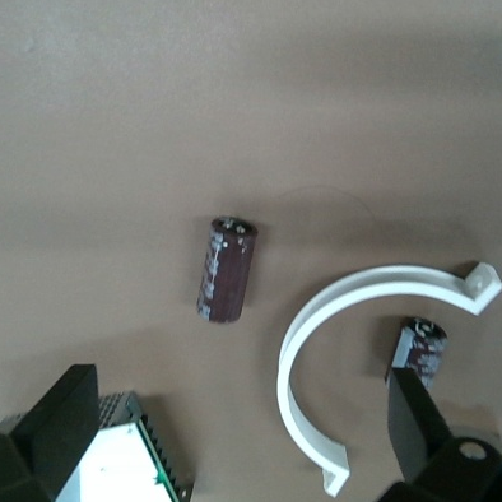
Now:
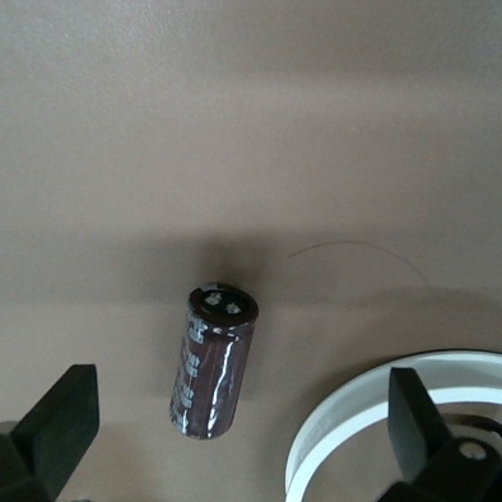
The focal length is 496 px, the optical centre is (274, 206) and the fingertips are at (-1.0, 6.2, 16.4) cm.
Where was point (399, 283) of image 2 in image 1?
[354, 215]
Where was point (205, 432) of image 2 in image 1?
[223, 318]
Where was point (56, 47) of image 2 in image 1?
[127, 57]
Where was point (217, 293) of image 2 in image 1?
[229, 221]
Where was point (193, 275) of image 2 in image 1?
[212, 212]
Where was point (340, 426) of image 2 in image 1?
[315, 314]
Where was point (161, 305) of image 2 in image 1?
[190, 235]
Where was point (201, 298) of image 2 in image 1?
[219, 223]
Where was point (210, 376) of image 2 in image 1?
[226, 275]
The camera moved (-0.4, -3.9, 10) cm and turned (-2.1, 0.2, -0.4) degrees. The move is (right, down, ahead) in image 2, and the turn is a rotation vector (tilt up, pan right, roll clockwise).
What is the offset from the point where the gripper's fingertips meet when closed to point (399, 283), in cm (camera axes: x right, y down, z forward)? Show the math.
Same point in image 1: (354, 215)
Lens distortion: small
With the camera's turn undone = (354, 215) rotated by (2.1, -0.2, 0.4) degrees = (352, 197)
Disparity in y = 197 − 283 = -86 px
Pixels from centre = 197 − 206 = -9 px
Depth = (focal length × move down − pixels from centre × move ahead) ÷ disparity = (496 × (-3.9) − (-9) × 10) ÷ (-86) = (-1934.4 − (-90)) ÷ (-86) = -1844.4 ÷ (-86) = 21.4 cm
Right of the camera = (x − centre x) × depth ÷ focal length = (399 − 274) × 21.4 ÷ 496 = 5.4 cm
Down from the camera = (y − centre y) × depth ÷ focal length = (283 − 206) × 21.4 ÷ 496 = 3.3 cm
Offset = (right, down, depth) − fingertips = (5.4, 3.3, 21.4) − (-1.0, 6.2, 16.4) = (6.4, -2.9, 5.0) cm
If I closed now, would that point be between the fingertips? no
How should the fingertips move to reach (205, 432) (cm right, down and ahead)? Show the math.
Same point in image 1: (223, 318)
Lens distortion: small
With the camera's turn undone = (223, 318) rotated by (2.1, -0.2, 0.4) degrees = (221, 299)
Disparity in y = 299 − 432 = -133 px
Pixels from centre = 299 − 206 = 93 px
Depth = (focal length × move down − pixels from centre × move ahead) ÷ disparity = (496 × (-3.9) − 93 × 10) ÷ (-133) = (-1934.4 − 930) ÷ (-133) = -2864.4 ÷ (-133) = 21.5 cm
Right of the camera = (x − centre x) × depth ÷ focal length = (205 − 274) × 21.5 ÷ 496 = -3.0 cm
Down from the camera = (y − centre y) × depth ÷ focal length = (432 − 206) × 21.5 ÷ 496 = 9.8 cm
Offset = (right, down, depth) − fingertips = (-3.0, 9.8, 21.5) − (-1.0, 6.2, 16.4) = (-2.0, 3.6, 5.1) cm
If I closed now, would that point be between the fingertips? no
